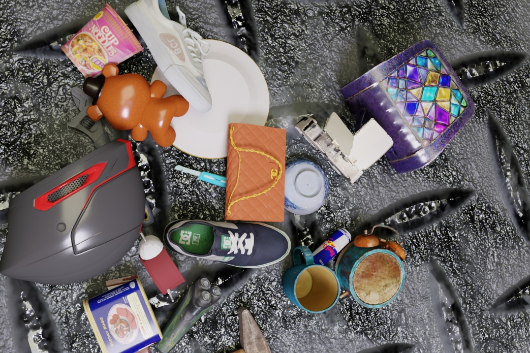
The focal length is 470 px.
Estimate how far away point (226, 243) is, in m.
0.79
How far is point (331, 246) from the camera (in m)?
0.88
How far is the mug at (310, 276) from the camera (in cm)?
84.4
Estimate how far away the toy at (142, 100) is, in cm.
79.9
